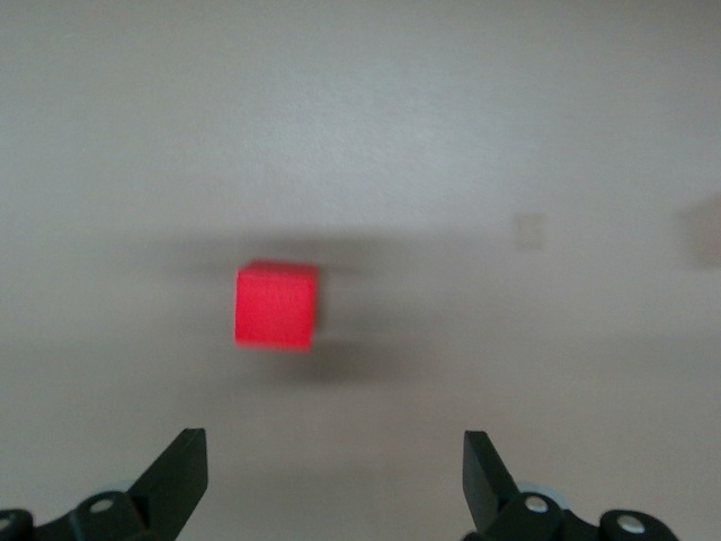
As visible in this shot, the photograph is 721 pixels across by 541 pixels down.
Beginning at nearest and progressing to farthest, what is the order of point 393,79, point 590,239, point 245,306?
point 245,306, point 393,79, point 590,239

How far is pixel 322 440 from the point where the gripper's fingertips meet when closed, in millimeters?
203

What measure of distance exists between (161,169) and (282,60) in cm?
11.5

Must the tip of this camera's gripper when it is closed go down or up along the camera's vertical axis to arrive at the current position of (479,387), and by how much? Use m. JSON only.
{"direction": "down", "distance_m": 0.028}

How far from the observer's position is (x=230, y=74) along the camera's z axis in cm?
30.2

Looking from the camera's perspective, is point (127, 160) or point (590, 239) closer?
point (127, 160)

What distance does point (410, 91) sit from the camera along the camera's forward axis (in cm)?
30.9

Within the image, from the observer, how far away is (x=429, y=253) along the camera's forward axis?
1.081 ft

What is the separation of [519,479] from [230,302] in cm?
28.1

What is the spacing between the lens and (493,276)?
33.5 cm

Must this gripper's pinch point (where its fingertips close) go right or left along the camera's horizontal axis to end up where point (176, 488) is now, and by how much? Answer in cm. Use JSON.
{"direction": "left", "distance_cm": 4.5}

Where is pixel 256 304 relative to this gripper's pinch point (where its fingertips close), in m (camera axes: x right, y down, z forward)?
(-0.059, -0.043, 0.118)

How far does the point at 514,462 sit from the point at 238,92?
0.361 m

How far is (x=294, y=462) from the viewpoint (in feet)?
1.167

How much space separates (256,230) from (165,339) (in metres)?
0.111

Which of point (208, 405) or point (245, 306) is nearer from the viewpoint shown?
point (245, 306)

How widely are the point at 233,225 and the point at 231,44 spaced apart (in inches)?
4.91

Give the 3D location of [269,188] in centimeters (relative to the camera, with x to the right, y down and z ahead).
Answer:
(-6.8, -6.3, 31.7)

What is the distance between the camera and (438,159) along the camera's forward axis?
1.042 ft

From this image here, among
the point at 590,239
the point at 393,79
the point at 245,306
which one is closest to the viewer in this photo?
the point at 245,306

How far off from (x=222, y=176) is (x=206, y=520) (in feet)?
0.924

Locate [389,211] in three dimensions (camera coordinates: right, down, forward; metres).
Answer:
(0.019, -0.047, 0.323)

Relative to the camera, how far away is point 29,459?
346mm

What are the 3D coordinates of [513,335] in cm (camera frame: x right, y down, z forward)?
(11.8, 4.7, 34.4)

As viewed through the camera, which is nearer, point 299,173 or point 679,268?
point 299,173

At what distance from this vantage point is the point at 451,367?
1.137ft

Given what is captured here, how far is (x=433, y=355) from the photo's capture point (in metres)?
0.344
